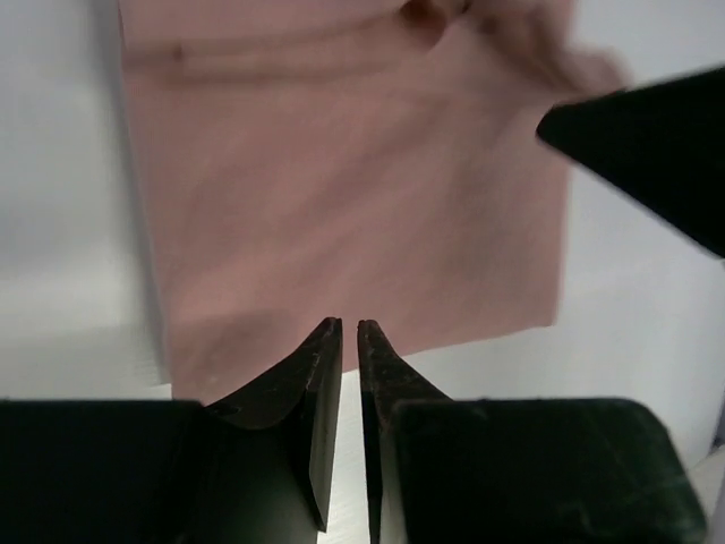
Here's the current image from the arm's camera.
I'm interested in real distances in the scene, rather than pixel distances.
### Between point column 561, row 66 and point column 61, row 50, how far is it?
0.255 m.

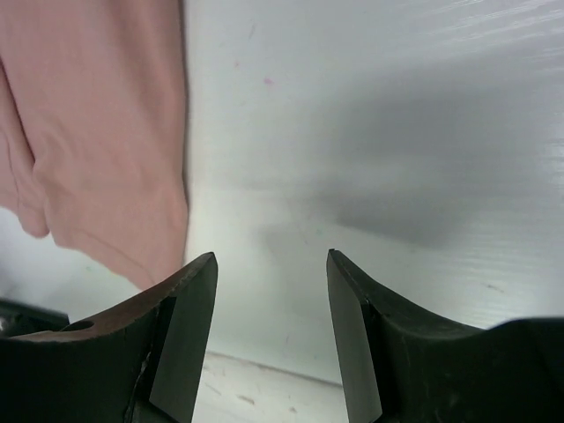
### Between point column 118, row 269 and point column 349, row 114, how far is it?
0.232 m.

